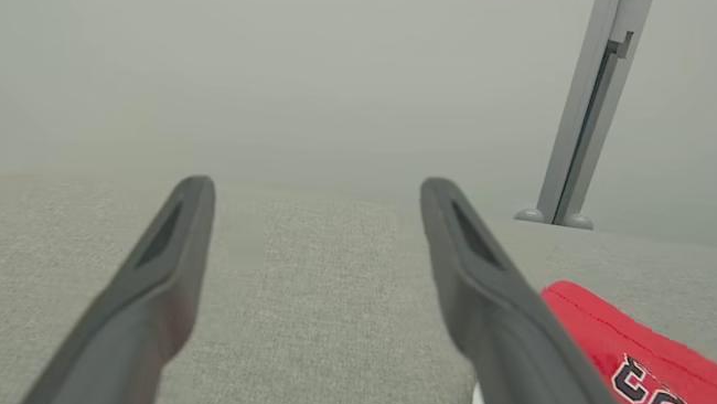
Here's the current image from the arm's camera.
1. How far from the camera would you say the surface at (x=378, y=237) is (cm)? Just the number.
42.1
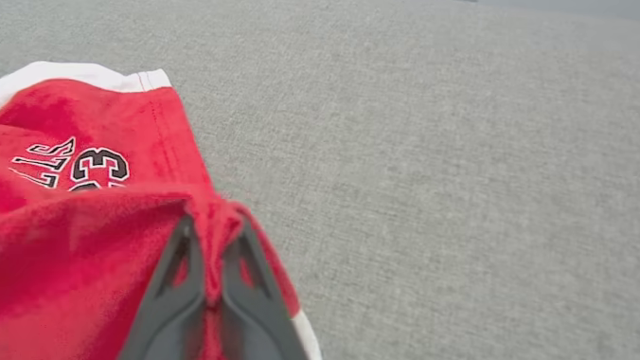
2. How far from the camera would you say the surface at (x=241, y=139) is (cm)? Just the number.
23.8
